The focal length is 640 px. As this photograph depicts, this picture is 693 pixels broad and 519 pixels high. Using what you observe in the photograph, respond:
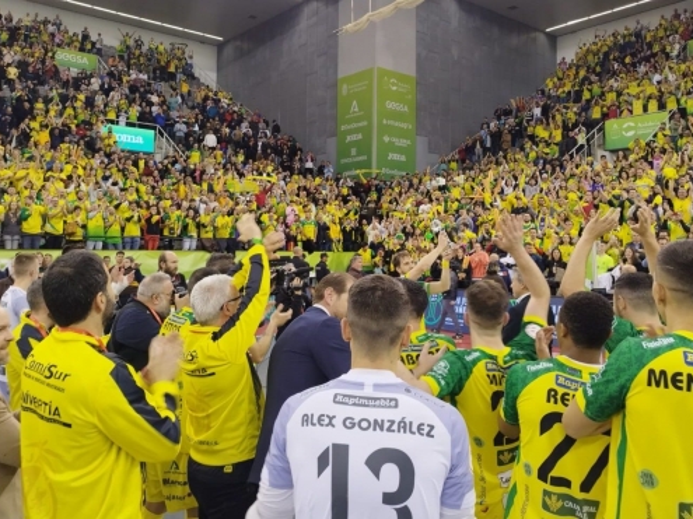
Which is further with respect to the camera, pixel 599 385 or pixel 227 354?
pixel 227 354

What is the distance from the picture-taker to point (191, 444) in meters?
3.80

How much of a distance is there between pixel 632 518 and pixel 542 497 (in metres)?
0.41

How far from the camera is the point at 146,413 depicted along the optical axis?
2.46 metres

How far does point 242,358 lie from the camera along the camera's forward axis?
11.9ft

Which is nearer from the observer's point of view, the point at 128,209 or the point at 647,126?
the point at 128,209

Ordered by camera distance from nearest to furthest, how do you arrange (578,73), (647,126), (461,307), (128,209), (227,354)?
(227,354) < (461,307) < (128,209) < (647,126) < (578,73)

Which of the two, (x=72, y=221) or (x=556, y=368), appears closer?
(x=556, y=368)

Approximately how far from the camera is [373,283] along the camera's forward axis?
2.20 metres

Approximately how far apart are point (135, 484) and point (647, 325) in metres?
2.44

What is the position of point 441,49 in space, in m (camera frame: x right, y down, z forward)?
(4.71, -10.39, 31.61)

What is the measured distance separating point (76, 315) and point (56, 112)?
23.9 meters

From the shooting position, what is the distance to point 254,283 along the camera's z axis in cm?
382

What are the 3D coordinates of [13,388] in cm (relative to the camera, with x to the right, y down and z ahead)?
(-217, 84, 411)

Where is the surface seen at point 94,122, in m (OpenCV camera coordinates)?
(-9.81, -5.34, 24.65)

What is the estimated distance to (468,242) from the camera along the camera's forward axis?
19.3 m

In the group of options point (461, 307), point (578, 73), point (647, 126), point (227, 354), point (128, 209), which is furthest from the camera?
point (578, 73)

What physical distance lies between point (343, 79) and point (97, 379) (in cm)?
2945

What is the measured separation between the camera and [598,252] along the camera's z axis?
14355 mm

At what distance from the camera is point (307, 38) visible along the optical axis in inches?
1264

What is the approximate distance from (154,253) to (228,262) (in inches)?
496

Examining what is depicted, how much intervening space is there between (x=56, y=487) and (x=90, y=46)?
104 ft

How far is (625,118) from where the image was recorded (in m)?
24.1
